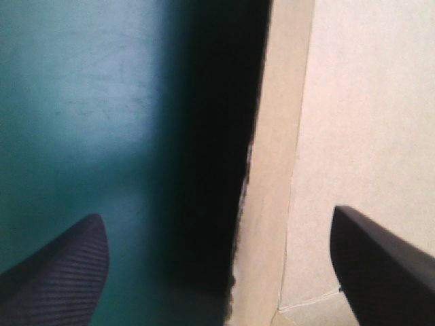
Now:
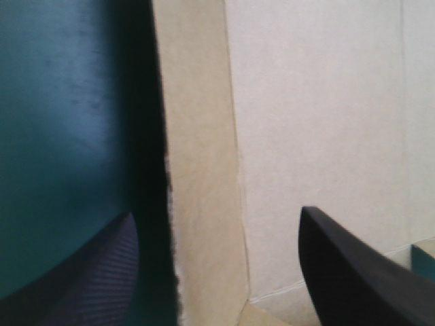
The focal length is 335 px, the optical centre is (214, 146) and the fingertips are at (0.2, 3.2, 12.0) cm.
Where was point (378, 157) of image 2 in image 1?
[416, 176]
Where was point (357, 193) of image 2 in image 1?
[392, 209]
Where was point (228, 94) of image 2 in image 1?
[300, 91]
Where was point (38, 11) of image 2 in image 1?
out of view
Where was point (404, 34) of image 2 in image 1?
out of view
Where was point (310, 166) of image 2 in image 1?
[357, 177]
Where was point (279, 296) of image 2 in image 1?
[306, 307]
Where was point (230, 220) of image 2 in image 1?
[280, 223]
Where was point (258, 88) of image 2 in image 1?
[327, 89]
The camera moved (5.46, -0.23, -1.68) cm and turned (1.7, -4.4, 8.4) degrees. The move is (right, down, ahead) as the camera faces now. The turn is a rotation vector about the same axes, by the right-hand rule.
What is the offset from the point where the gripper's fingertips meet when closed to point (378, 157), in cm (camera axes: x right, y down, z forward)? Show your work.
Match in image 1: (416, 176)
Lens distortion: small
Corrected for the turn = (416, 176) rotated by (-1.7, 4.4, -8.4) degrees = (456, 154)
Shift in x = 456 - 378 = 78 px
Pixels from centre = 456 - 214 = 242 px
Depth = (focal length * move right - pixels from centre * move ahead) / shift = (335 * 5.46 - 242 * (-1.68)) / 78 = (1829.1 - (-406.56)) / 78 = 2235.66 / 78 = 28.7 cm
Right of the camera: about 13.9 cm
Down from the camera: about 0.9 cm
From the fingertips = (right, down, depth) - fingertips = (13.9, 0.9, 28.7) - (0.2, 3.2, 12.0) = (13.7, -2.3, 16.7) cm
Between the fingers? no
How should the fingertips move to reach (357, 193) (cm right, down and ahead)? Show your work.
Match in image 1: (392, 209)
Lens distortion: small
Corrected for the turn = (392, 209) rotated by (-1.7, 4.4, -8.4) degrees = (436, 192)
Shift in x = 436 - 357 = 79 px
Pixels from centre = 436 - 214 = 222 px
Depth = (focal length * move right - pixels from centre * move ahead) / shift = (335 * 5.46 - 222 * (-1.68)) / 79 = (1829.1 - (-372.96)) / 79 = 2202.06 / 79 = 27.9 cm
Right of the camera: about 11.7 cm
Down from the camera: about 3.9 cm
From the fingertips = (right, down, depth) - fingertips = (11.7, 3.9, 27.9) - (0.2, 3.2, 12.0) = (11.5, 0.7, 15.9) cm
Between the fingers? no
